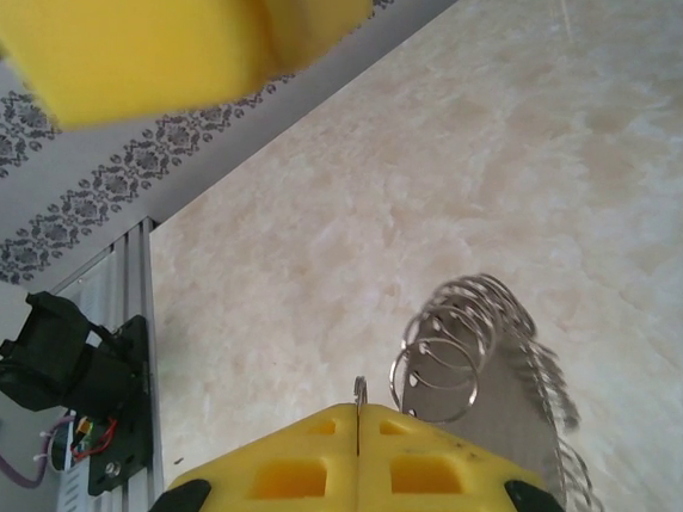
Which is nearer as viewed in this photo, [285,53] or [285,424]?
[285,53]

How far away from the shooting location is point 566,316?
0.319 metres

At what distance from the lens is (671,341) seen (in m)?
0.278

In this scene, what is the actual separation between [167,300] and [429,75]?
1.391 feet

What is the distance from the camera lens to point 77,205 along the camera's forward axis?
0.696 meters

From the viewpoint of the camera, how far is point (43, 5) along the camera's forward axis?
50 millimetres

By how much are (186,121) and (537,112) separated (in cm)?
47.4

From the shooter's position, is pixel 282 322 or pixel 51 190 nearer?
pixel 282 322

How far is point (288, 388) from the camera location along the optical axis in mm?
406

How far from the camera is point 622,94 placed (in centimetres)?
40.6

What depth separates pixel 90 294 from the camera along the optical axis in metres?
0.689

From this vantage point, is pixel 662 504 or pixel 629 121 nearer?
pixel 662 504

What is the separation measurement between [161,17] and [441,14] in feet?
2.302

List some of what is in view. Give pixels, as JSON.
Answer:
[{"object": "keyring", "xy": [360, 388]}]

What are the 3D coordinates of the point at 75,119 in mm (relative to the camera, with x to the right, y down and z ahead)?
(-36, -18, 64)

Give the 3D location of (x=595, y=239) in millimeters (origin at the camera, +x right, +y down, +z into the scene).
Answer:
(189, -12, 341)

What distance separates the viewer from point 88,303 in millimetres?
674

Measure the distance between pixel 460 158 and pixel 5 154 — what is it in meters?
0.583
